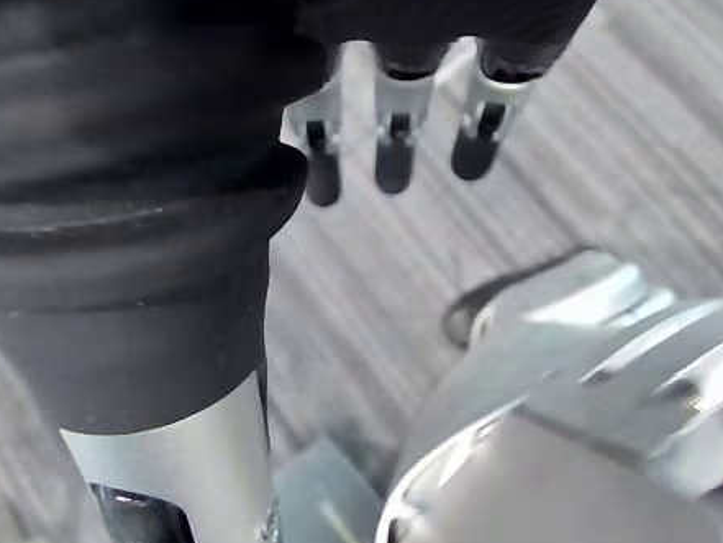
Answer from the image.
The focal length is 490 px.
(1) What is the distance between the camera and point (x=710, y=43)?
Solution: The camera sees point (x=710, y=43) at a depth of 52.7 centimeters.
(2) Answer this for the image: point (x=656, y=146) closer to the camera than point (x=138, y=502)? True or false?
Solution: false
(3) the camera and point (x=597, y=407) more than 30 centimeters apart? True or false?
Solution: false
(4) how much behind point (x=220, y=456) is point (x=274, y=284)
Solution: Taking point (x=220, y=456) as the reference, point (x=274, y=284) is farther away by 57.1 centimeters.
(5) Guess how far point (x=554, y=492) is from the lens.
Solution: The distance from the camera to point (x=554, y=492) is 20.2 centimeters.
(6) If you stretched a string from point (x=138, y=502) straight to point (x=274, y=284), how long would it be?
Solution: A string stretched from point (x=138, y=502) to point (x=274, y=284) would measure 57.9 centimeters.
(7) Estimate how far point (x=554, y=492) lies from point (x=656, y=146) in the physical scene.
Solution: A string stretched from point (x=656, y=146) to point (x=554, y=492) would measure 47.7 centimeters.
